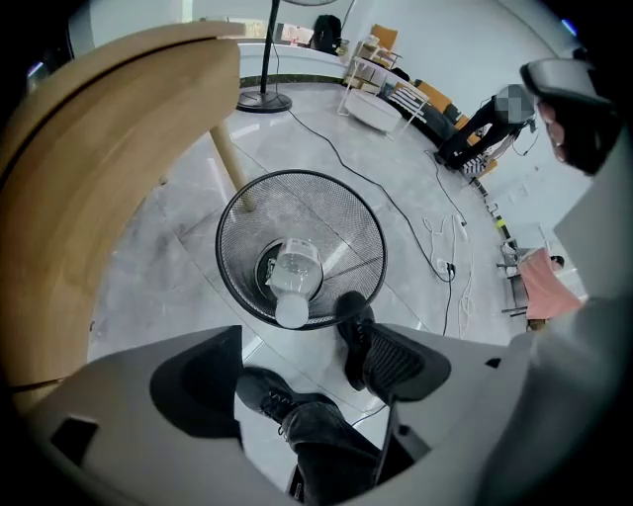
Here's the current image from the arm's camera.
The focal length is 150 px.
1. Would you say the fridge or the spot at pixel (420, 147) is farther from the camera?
No fridge in view
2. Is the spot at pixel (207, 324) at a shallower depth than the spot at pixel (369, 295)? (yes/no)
No
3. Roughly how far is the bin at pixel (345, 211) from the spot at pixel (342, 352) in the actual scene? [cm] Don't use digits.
Forty-one centimetres
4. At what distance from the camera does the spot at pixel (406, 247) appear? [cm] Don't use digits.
Sixty-one centimetres
